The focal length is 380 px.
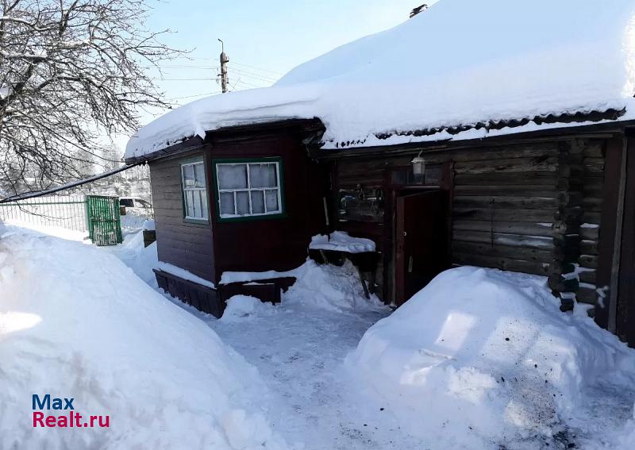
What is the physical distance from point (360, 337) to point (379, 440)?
7.45 feet

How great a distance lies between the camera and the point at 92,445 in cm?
298

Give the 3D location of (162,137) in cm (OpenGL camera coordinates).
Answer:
(-305, 172, -756)

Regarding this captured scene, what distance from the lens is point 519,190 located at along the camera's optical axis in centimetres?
518

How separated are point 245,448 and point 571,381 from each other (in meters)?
3.20

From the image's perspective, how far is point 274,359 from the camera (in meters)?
5.09

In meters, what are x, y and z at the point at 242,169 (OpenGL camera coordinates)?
(-1.40, 1.04, -7.19)

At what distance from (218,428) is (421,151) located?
4.78 m

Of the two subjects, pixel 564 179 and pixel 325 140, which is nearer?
pixel 564 179

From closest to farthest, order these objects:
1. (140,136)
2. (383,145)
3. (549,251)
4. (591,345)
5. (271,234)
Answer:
(591,345)
(549,251)
(383,145)
(271,234)
(140,136)

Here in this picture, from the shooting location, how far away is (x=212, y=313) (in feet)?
23.9

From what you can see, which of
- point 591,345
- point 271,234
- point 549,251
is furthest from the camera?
point 271,234

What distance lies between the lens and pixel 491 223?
18.1 feet

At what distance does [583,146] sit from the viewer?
459 cm

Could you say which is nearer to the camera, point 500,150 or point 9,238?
point 9,238

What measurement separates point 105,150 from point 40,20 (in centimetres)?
189

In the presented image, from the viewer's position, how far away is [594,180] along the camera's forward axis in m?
4.67

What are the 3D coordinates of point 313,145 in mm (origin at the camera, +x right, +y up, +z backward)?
(-67, 1494, -7242)

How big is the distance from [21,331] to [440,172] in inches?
218

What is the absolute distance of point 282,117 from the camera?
6.75 m

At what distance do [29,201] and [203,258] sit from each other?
15.0m

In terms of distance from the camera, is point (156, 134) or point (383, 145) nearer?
point (383, 145)

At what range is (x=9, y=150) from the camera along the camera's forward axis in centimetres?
619
